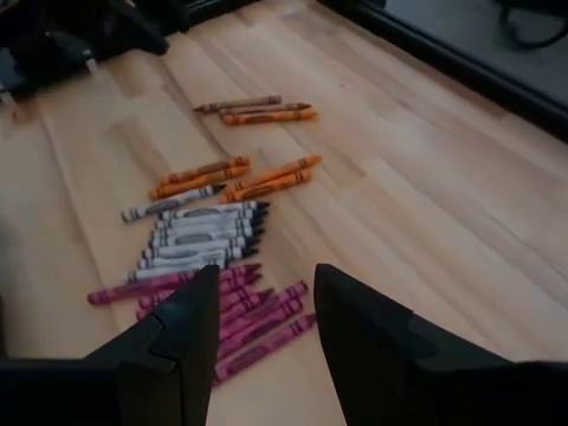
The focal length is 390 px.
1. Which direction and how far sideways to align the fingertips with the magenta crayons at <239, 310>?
Best guess: 0.005m to the left.
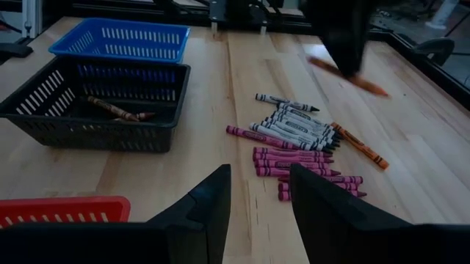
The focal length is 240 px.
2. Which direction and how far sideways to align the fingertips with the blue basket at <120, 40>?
Best guess: 0.192m to the left.
